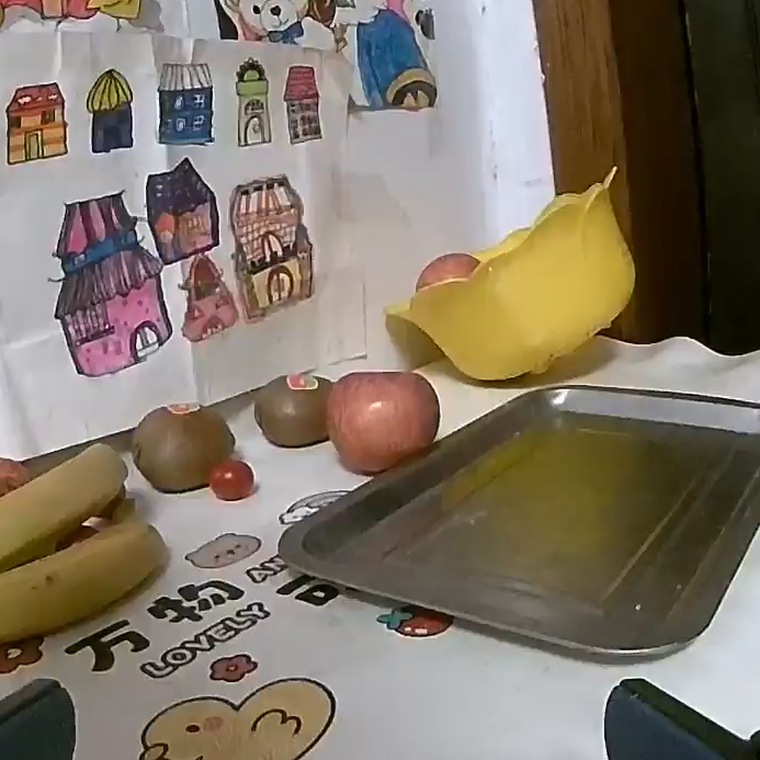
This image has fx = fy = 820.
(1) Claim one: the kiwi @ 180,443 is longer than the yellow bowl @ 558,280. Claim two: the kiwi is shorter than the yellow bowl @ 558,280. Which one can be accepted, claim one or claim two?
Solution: claim two
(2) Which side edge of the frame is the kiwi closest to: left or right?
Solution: left
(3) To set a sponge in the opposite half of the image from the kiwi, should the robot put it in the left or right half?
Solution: right
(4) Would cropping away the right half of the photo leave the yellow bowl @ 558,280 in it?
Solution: no
